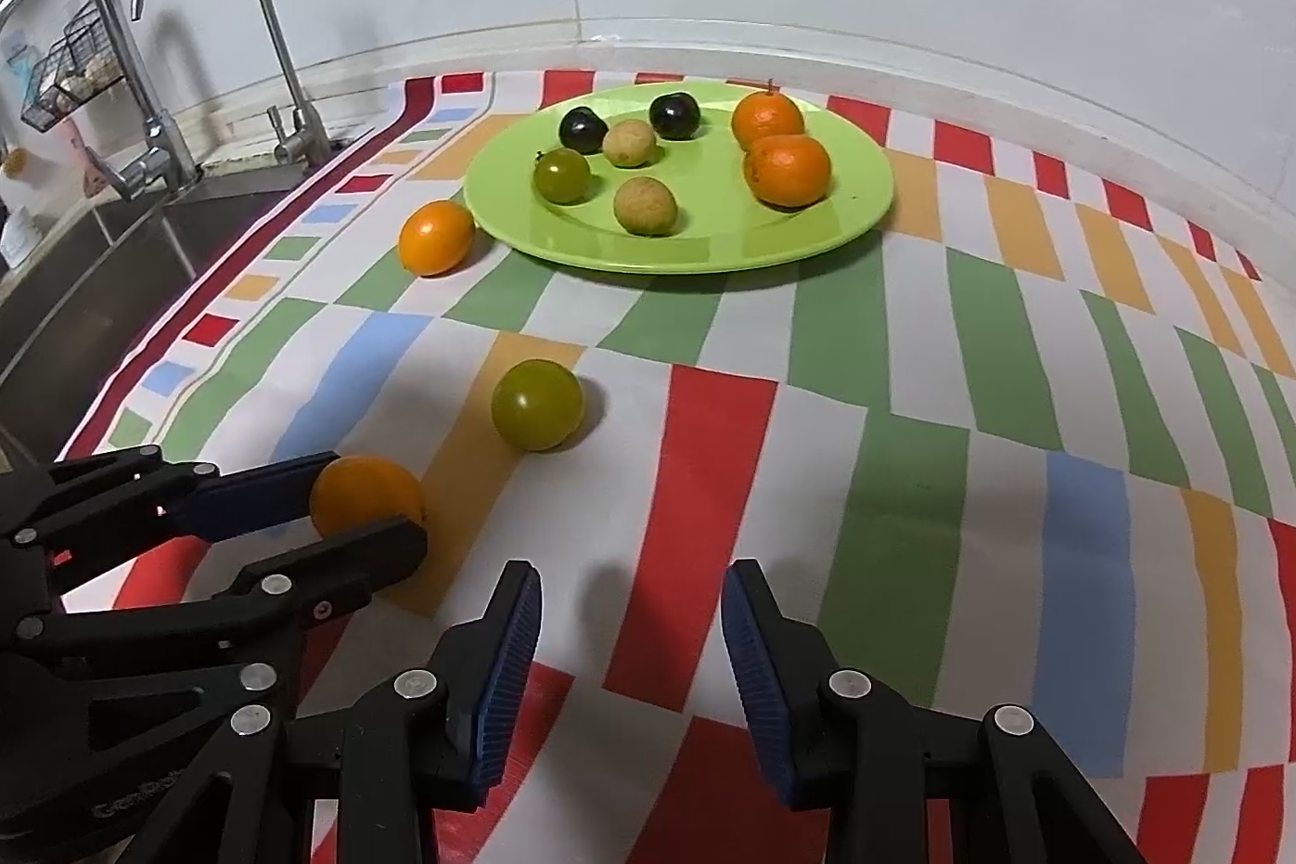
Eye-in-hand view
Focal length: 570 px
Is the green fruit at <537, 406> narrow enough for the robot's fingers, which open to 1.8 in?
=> yes
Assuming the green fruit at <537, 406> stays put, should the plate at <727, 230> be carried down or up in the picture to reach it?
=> down
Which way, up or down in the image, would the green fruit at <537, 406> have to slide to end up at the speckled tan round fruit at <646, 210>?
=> up
